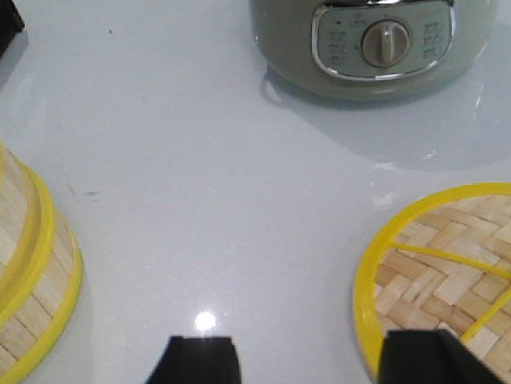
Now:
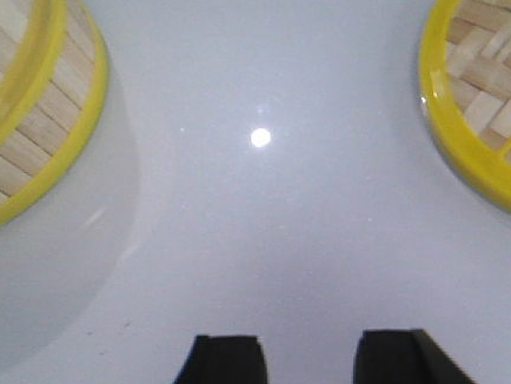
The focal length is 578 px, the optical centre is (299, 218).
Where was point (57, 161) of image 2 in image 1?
[21, 366]
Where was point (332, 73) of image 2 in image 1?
[280, 299]
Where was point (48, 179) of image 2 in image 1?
[9, 383]
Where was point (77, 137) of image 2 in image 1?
[43, 343]
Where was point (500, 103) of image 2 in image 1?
hidden
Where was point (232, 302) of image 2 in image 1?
out of view
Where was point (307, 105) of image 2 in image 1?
[257, 326]
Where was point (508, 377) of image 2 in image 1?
out of view
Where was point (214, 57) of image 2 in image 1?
[179, 276]
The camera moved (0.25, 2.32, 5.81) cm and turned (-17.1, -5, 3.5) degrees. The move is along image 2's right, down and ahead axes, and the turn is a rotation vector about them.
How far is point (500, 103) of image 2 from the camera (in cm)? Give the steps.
Match in image 1: hidden, so can't triangulate
Depth ~ 31.4 cm
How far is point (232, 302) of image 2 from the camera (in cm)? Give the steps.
Match in image 1: out of view, so can't triangulate
Depth ~ 32.9 cm
